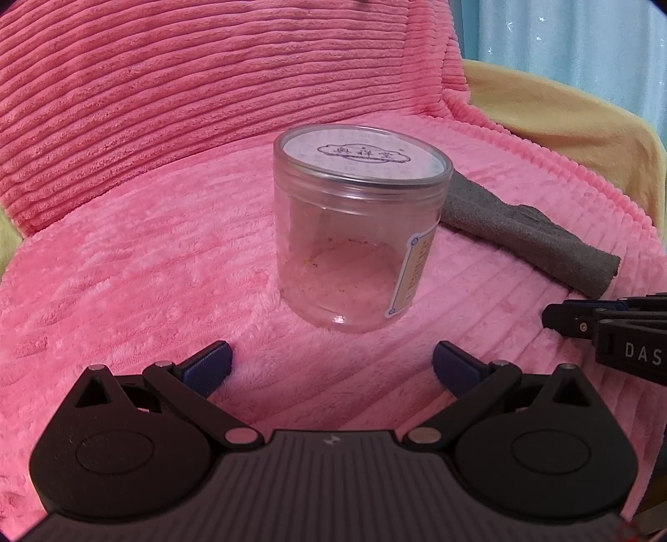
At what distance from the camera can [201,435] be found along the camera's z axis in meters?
0.057

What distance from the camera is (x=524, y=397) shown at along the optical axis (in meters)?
0.082

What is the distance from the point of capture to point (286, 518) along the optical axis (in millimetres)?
38

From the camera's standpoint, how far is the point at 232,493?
0.137 ft

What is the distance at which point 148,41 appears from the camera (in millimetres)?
205

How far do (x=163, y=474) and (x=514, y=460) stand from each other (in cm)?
6.7

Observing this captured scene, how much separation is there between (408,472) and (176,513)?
0.136 feet

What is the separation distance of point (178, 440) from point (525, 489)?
0.069 m

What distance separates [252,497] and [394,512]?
0.024 metres

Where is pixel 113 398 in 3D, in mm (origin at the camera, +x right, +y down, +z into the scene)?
(-61, 33, 64)

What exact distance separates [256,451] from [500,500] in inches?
1.88

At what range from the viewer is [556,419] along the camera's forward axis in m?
0.055

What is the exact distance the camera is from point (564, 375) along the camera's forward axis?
0.245 feet

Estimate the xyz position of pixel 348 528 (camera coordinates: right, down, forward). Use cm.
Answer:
(0.2, 3.8, 3.6)

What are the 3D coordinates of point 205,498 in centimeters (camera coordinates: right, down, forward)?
(-2.3, 3.7, 4.0)

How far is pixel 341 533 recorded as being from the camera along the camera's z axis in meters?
0.035

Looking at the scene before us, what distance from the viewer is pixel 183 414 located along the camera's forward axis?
0.067 m
